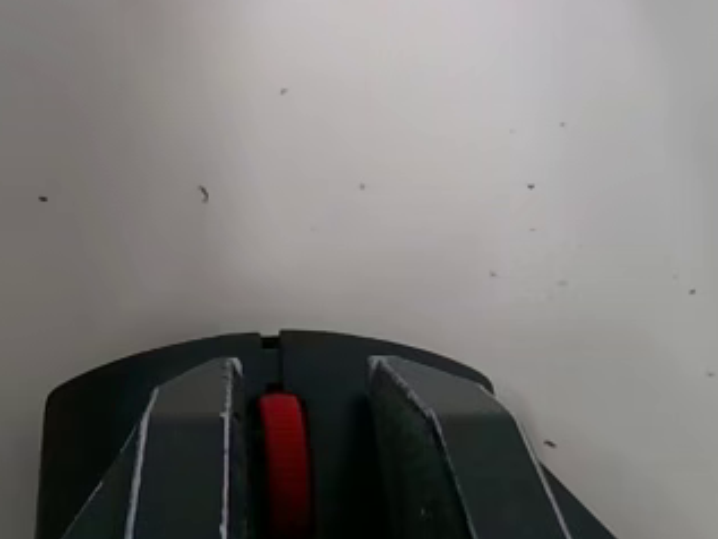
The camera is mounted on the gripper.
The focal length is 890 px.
Q1. I'm trying to tell which is farther from the camera, the surface at [84, 275] or the red wheel located at [284, 465].
A1. the surface at [84, 275]

Q2. Find the distance between the surface at [180, 14] and the red wheel located at [284, 465].
A2. 8.0 centimetres

Q3. So how far away from us is the surface at [139, 48] in this picture?
A3. 13.4 centimetres

Q4. What's the distance from my viewpoint to the surface at [479, 279]?
A4. 12.9 centimetres

